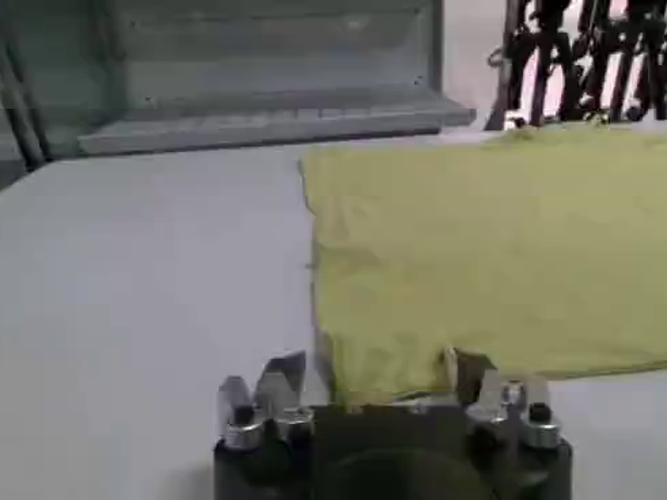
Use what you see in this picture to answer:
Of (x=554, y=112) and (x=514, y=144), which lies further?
(x=554, y=112)

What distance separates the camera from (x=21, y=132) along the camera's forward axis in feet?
2.91

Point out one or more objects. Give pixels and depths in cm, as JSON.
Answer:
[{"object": "T-shirt", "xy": [538, 231], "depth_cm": 34.3}]

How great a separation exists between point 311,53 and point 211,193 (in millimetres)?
988

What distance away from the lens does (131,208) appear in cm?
43.9

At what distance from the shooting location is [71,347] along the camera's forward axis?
255 millimetres

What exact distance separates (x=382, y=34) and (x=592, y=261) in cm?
118.4

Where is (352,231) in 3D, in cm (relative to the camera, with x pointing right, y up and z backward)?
(1.6, 1.5, -36.0)

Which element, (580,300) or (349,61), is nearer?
(580,300)

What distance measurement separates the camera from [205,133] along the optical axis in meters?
1.03

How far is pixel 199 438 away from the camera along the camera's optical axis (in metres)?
0.19

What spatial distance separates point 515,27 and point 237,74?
80.2cm

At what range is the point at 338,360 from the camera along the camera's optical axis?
0.22 meters

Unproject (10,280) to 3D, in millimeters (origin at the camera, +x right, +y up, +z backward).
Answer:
(-230, -22, -325)

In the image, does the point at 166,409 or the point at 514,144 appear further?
the point at 514,144

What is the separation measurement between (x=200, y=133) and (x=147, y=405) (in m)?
0.91

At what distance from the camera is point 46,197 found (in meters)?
0.48

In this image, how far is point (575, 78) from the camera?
106.5 cm
